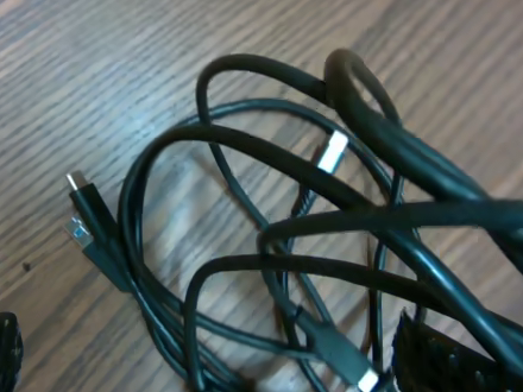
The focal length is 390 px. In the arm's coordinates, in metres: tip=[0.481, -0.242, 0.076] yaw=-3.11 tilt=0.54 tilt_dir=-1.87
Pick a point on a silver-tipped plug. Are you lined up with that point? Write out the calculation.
Silver-tipped plug: pixel (332, 150)
Where the gripper would land: (176, 284)
Gap right in the picture ~ 0.076 m
Gap up in the picture ~ 0.064 m
Picture right, in the arm's axes = (cos(yaw), sin(yaw)) = (cos(-3.11), sin(-3.11)) = (-1.000, -0.032)
Picture up, in the arm's axes = (-sin(yaw), cos(yaw)) = (0.032, -1.000)
Move = gap right * picture right + gap up * picture up = 0.076 * (-1.000, -0.032) + 0.064 * (0.032, -1.000) = (-0.074, -0.066) m
New position = tip + move = (0.481, -0.242) + (-0.074, -0.066) = (0.407, -0.308) m
Distance to move = sqrt((-0.074)**2 + (-0.066)**2) = 0.099 m
Lined up (within 0.02 m)? 0.099 >= 0.02, so no
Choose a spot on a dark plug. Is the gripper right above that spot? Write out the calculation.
Dark plug: pixel (77, 184)
Where the gripper would land: (176, 284)
Gap right in the picture ~ -0.043 m
Gap up in the picture ~ 0.043 m
Picture right, in the arm's axes = (cos(yaw), sin(yaw)) = (cos(-3.11), sin(-3.11)) = (-1.000, -0.032)
Picture up, in the arm's axes = (-sin(yaw), cos(yaw)) = (0.032, -1.000)
Move = gap right * picture right + gap up * picture up = -0.043 * (-1.000, -0.032) + 0.043 * (0.032, -1.000) = (0.044, -0.042) m
New position = tip + move = (0.481, -0.242) + (0.044, -0.042) = (0.525, -0.284) m
Distance to move = sqrt(0.044**2 + (-0.042)**2) = 0.061 m
Lined up (within 0.02 m)? 0.061 >= 0.02, so no
